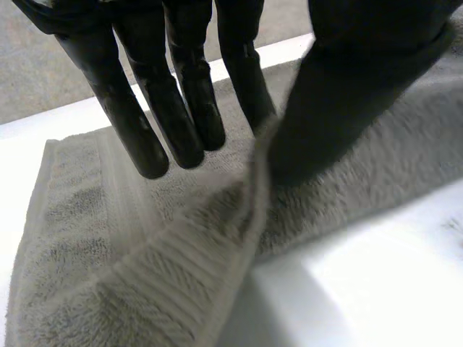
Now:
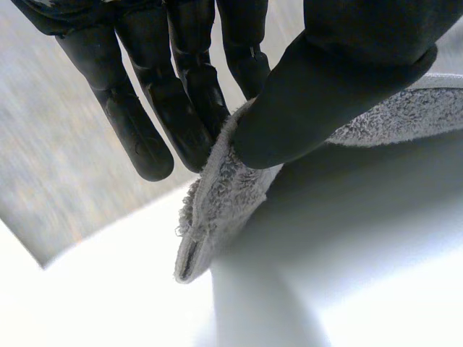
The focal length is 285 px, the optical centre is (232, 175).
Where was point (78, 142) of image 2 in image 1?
out of view
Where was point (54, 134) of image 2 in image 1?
out of view
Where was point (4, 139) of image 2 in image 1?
out of view
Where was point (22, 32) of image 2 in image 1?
out of view
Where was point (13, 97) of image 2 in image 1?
out of view
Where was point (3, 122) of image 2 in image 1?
out of view
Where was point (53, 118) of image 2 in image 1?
out of view
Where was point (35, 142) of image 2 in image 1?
out of view
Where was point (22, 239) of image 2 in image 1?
out of view
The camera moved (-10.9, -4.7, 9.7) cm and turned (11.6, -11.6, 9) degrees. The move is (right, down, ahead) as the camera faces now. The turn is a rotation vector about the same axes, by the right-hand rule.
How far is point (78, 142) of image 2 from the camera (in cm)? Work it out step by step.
In image 1: out of view, so can't triangulate
Depth ≈ 54.2 cm
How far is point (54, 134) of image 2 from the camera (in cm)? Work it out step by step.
In image 1: out of view, so can't triangulate
Depth ≈ 52.8 cm
